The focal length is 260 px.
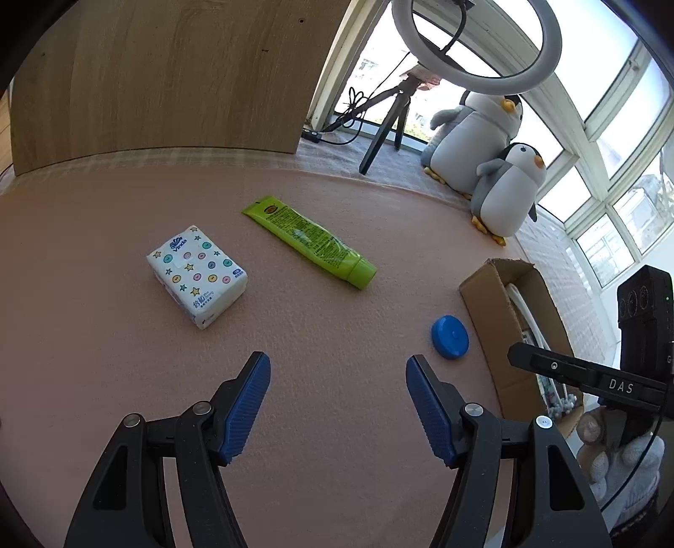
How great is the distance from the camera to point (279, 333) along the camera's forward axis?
206mm

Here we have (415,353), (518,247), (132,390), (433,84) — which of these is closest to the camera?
(132,390)

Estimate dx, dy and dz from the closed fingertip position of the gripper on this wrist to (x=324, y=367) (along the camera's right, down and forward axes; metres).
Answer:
(-0.011, 0.031, 0.074)

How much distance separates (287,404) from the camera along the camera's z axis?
17.8 centimetres

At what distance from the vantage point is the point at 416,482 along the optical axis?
0.566 ft

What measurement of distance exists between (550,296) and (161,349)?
0.51m

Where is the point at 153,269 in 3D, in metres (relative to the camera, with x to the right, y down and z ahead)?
(-0.146, -0.014, 0.167)

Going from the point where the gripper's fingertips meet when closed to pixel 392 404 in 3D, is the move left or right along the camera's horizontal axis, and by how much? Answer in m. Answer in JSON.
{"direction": "right", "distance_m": 0.048}

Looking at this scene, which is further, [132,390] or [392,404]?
[392,404]

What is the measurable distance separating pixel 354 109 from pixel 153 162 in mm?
335

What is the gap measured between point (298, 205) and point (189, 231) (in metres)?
0.14

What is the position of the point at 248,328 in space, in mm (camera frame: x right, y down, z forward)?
(-72, 33, 198)

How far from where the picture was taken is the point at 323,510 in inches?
5.48

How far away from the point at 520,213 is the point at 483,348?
303mm

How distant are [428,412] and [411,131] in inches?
24.47

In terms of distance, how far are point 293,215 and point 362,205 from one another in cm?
11.2

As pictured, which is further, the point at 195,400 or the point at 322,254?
the point at 322,254

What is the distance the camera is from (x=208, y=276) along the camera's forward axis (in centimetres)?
17.7

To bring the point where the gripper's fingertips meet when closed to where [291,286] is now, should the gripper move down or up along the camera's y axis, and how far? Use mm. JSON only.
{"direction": "up", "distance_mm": 36}

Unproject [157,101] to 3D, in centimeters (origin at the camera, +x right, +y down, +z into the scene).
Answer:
(-23.8, -24.5, 21.1)

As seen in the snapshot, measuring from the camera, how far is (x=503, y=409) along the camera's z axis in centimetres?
24.1

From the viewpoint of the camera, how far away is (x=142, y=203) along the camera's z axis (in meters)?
0.21

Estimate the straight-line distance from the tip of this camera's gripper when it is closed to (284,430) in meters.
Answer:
0.09

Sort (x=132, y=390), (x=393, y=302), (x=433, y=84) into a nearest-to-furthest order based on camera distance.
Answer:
(x=132, y=390), (x=393, y=302), (x=433, y=84)

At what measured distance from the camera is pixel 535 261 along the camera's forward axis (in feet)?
1.73

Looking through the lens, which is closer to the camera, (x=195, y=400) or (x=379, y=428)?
(x=195, y=400)

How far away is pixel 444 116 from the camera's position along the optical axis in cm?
42.3
